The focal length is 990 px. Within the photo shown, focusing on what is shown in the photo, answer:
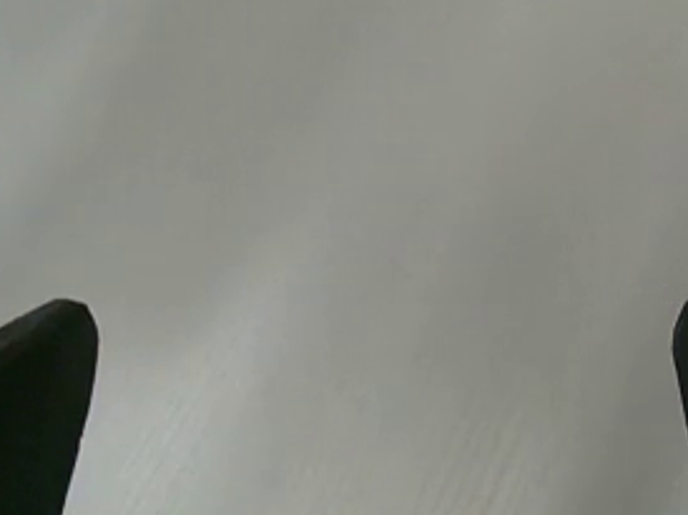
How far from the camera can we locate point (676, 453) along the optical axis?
0.34 meters

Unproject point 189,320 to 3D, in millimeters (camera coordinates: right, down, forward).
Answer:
(-64, 26, 418)

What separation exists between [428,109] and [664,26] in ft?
0.34

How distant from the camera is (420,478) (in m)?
0.37

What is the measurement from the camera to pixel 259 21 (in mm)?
448

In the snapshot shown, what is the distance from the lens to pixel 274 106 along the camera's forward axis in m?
0.43

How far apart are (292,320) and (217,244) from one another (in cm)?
4.9

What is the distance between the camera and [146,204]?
44.0 cm

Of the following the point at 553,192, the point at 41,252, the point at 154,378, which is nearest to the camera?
the point at 553,192

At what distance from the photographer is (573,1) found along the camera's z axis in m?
0.40

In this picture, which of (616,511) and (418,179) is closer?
(616,511)

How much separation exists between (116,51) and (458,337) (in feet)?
0.71

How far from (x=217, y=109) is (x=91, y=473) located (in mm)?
163

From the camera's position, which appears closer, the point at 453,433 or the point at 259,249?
the point at 453,433

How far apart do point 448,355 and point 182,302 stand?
11.7 cm

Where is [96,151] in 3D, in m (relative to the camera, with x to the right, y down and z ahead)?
(-0.113, -0.049, 0.456)

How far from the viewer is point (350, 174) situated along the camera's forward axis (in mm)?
413

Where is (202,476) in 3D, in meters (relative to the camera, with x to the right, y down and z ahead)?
(-0.055, 0.086, 0.399)

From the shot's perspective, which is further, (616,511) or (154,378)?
(154,378)

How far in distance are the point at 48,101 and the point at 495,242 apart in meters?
0.23

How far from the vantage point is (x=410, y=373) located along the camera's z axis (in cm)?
38.2

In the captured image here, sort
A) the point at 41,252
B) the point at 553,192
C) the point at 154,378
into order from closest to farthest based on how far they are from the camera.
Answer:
the point at 553,192, the point at 154,378, the point at 41,252

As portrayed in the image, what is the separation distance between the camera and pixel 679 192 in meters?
0.37
